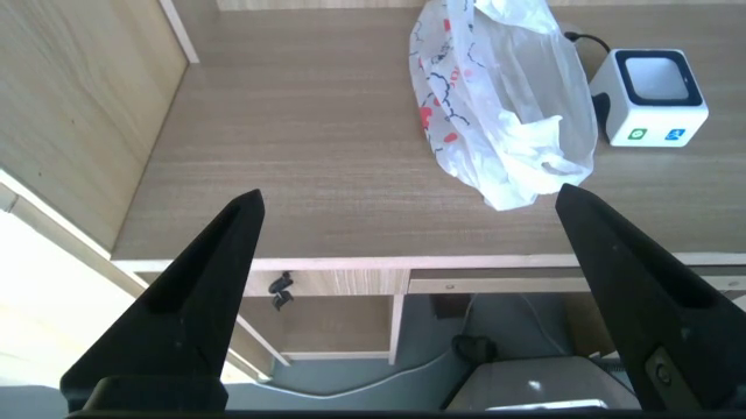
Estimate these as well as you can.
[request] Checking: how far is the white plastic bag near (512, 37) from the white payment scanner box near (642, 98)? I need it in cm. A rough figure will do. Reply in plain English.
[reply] It's about 20 cm.
